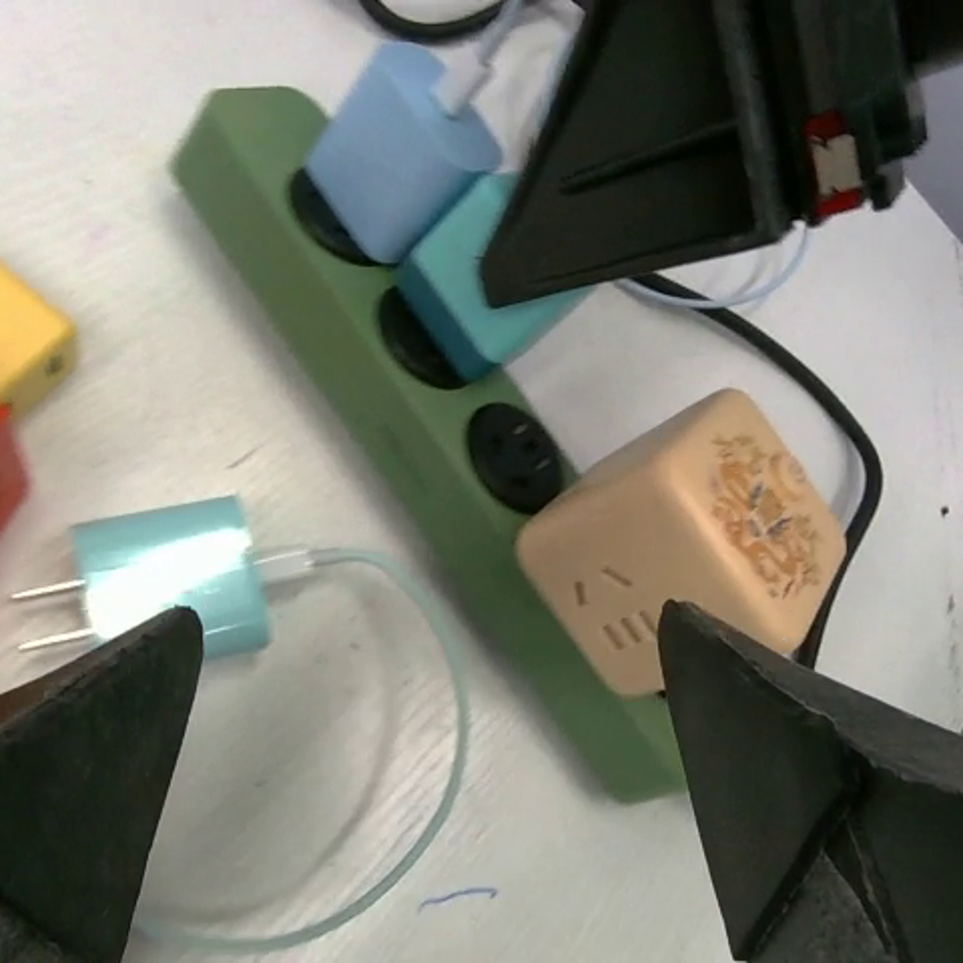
If objects are stored in an array ordered by image column, with index 0 at the left, which gets index 0: the teal plug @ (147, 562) or the beige cube adapter?
the teal plug

If you trim the photo inward from its right edge, which gets cut off first, the teal plug or the beige cube adapter?
the beige cube adapter

Fill the blank with left or right so the sentence is correct for the camera view: 'The gripper is not to the ___ of the green power strip.'
left

